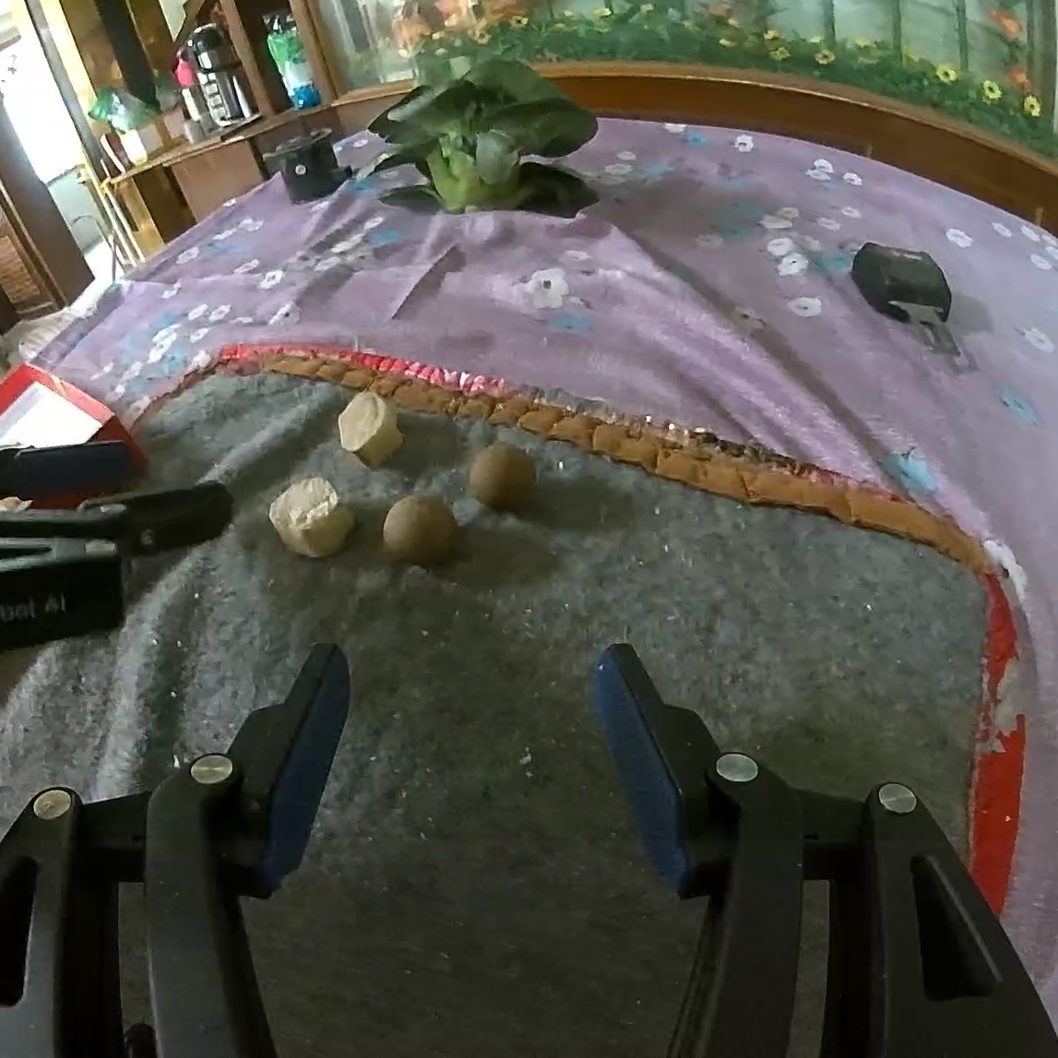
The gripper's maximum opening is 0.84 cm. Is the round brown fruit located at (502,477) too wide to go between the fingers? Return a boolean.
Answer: true
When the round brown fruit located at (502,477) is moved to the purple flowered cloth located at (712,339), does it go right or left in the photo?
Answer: right
